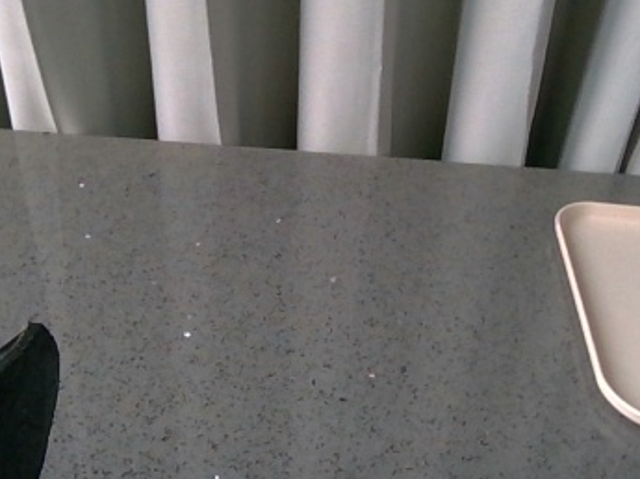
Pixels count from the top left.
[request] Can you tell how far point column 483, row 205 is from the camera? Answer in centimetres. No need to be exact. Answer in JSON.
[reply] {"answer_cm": 60}
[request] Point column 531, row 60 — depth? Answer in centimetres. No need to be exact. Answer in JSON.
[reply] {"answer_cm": 60}
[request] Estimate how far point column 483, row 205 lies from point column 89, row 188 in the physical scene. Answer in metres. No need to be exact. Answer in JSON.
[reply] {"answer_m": 0.32}
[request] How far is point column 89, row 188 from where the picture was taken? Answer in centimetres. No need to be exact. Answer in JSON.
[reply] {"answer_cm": 60}
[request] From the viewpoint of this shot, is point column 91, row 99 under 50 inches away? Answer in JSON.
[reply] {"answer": true}
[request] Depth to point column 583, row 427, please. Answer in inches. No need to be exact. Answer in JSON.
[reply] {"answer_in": 16}
